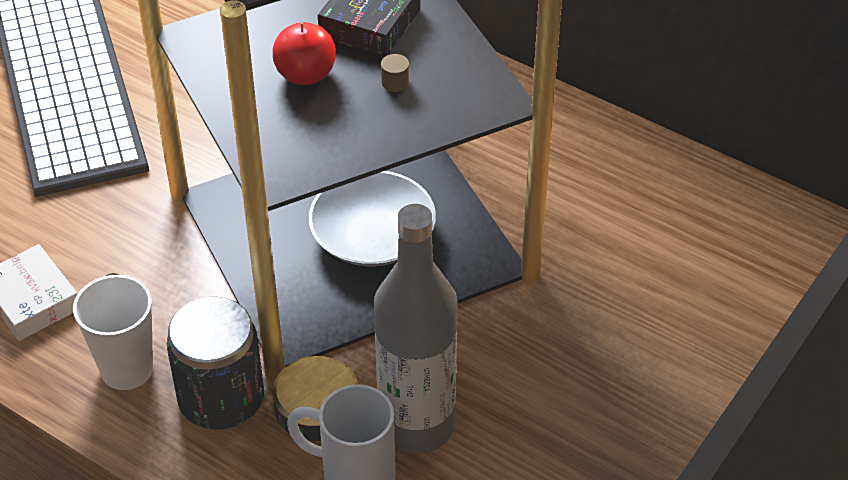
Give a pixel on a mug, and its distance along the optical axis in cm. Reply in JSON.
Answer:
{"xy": [352, 425], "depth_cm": 155.8}

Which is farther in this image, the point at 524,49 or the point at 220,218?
the point at 524,49

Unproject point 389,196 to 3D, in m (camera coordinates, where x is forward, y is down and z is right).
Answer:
(1.791, -0.048, -0.038)

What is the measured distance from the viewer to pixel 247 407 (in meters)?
1.593

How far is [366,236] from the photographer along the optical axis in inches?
69.39

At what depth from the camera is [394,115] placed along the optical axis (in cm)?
155.4

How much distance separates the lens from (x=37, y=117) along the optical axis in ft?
6.160

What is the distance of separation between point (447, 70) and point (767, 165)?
0.441m

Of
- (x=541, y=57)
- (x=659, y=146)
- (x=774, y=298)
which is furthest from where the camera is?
(x=659, y=146)

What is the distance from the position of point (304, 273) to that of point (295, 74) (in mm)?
266

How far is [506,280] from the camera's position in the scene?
172.6 cm

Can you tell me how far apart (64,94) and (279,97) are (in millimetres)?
440

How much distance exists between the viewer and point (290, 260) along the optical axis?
174.5cm

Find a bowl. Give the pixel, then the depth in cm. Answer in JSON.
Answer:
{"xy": [365, 217], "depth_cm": 178.1}

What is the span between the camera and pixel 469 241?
5.784ft

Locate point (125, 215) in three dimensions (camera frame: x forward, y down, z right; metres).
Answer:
(1.798, -0.027, -0.330)

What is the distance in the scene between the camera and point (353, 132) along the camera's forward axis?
1.538m

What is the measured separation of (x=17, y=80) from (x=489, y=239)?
602mm

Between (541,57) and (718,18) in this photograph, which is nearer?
(541,57)
